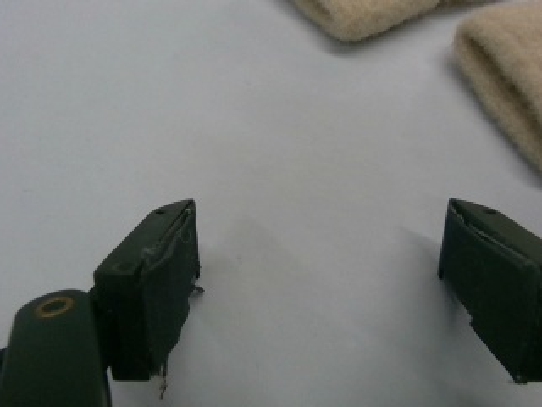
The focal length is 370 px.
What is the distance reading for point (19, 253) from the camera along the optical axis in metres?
0.12

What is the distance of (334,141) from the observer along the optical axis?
0.13 m

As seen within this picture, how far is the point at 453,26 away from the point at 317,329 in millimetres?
144

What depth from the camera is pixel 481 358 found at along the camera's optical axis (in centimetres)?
9.3

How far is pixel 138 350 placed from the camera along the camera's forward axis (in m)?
0.07

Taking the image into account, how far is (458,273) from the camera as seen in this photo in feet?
0.27

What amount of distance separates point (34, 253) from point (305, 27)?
0.14 metres

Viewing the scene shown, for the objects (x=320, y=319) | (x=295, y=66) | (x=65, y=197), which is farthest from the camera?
(x=295, y=66)

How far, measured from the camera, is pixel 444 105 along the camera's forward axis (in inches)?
5.35

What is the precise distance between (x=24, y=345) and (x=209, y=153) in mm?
86

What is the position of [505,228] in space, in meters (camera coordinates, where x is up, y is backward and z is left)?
(-0.005, -0.074, -0.049)

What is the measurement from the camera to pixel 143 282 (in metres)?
0.06

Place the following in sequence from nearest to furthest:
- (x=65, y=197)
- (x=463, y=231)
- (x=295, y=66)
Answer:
(x=463, y=231), (x=65, y=197), (x=295, y=66)

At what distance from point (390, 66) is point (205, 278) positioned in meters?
0.11

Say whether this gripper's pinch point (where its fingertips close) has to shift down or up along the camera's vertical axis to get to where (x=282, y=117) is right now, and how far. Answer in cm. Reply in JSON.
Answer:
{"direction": "up", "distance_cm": 3.8}

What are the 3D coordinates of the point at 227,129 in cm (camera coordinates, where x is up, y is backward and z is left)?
(2.7, -13.5, 1.6)

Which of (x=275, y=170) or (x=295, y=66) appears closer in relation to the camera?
(x=275, y=170)

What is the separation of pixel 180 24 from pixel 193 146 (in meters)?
0.07

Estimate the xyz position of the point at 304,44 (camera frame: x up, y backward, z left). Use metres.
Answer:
(0.067, -0.156, -0.014)

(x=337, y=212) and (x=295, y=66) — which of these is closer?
(x=337, y=212)

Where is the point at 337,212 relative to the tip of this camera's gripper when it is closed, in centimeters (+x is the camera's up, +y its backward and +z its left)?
(0.3, -0.5, -0.7)

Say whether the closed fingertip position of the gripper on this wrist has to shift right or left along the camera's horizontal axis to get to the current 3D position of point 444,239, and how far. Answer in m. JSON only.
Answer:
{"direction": "right", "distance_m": 0.028}

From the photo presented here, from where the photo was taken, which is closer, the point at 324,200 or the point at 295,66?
the point at 324,200

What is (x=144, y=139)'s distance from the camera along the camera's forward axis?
13.5 cm

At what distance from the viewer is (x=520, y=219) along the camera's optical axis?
112 mm

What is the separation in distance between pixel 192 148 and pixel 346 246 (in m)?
0.06

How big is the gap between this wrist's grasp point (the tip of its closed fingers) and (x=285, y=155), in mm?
30
